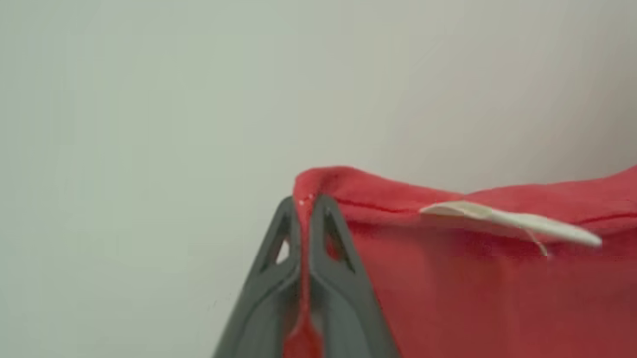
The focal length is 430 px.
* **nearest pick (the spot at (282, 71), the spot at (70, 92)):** the spot at (70, 92)
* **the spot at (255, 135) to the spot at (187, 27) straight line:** 10.2 cm
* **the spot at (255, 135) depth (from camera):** 35.8 cm
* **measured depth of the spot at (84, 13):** 30.8 cm
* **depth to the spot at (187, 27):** 32.9 cm
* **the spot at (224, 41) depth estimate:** 34.1 cm
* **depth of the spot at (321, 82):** 38.5 cm
